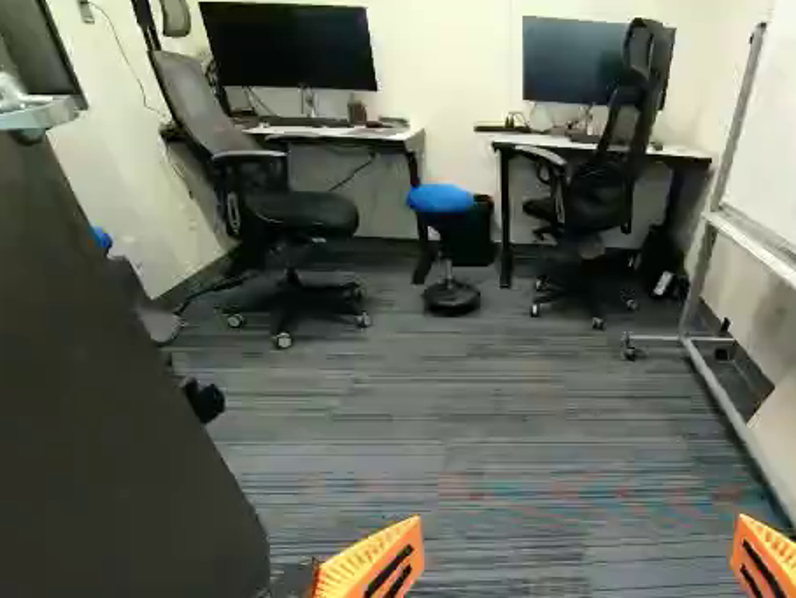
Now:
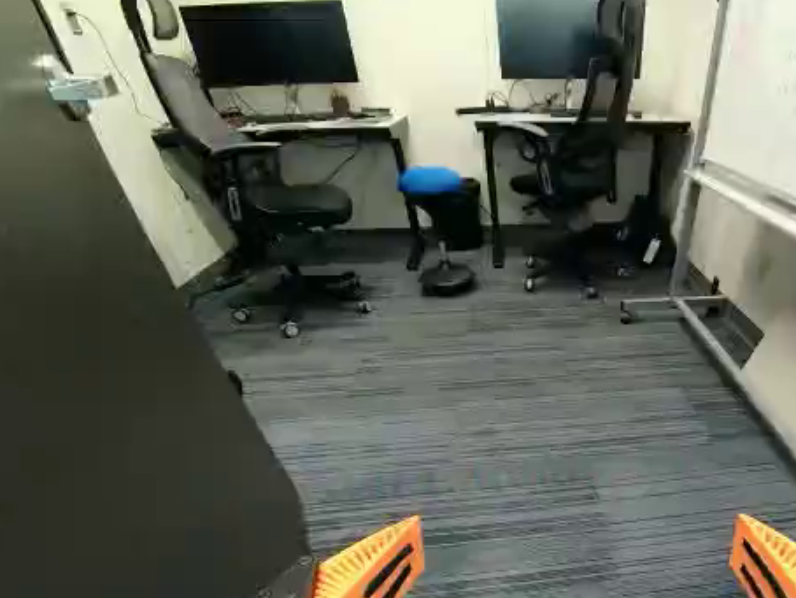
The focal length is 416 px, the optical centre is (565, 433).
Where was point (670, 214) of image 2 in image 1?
[684, 248]
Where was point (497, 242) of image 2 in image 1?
[505, 262]
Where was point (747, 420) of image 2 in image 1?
[749, 478]
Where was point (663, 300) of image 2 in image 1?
[671, 339]
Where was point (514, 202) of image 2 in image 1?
[526, 224]
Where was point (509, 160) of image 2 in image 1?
[524, 181]
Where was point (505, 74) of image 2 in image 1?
[527, 95]
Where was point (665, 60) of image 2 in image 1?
[690, 94]
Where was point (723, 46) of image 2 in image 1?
[752, 90]
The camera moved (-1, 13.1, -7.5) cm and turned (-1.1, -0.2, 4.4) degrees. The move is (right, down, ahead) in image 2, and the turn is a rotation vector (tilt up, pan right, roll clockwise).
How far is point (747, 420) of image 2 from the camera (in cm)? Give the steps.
Same point in image 1: (749, 478)
Lens distortion: small
Without the rotation = (749, 478) rotated by (1.1, 0.2, -4.4) degrees = (753, 456)
Disparity in y = 456 - 420 = 36 px
Pixels from centre = 456 - 433 = 23 px
Depth = (focal length * move down - pixels from centre * move ahead) / disparity = (416 * 13.1 - 23 * (-7.5)) / 36 = (5449.6 - (-172.5)) / 36 = 5622.1 / 36 = 156.2 cm
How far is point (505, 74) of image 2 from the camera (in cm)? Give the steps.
Same point in image 1: (527, 95)
Lens distortion: small
Without the rotation = (527, 95) rotated by (1.1, 0.2, -4.4) degrees = (501, 86)
Disparity in y = 86 - 74 = 12 px
Pixels from centre = 86 - 433 = -347 px
Depth = (focal length * move down - pixels from centre * move ahead) / disparity = (416 * 13.1 - (-347) * (-7.5)) / 12 = (5449.6 - 2602.5) / 12 = 2847.1 / 12 = 237.3 cm
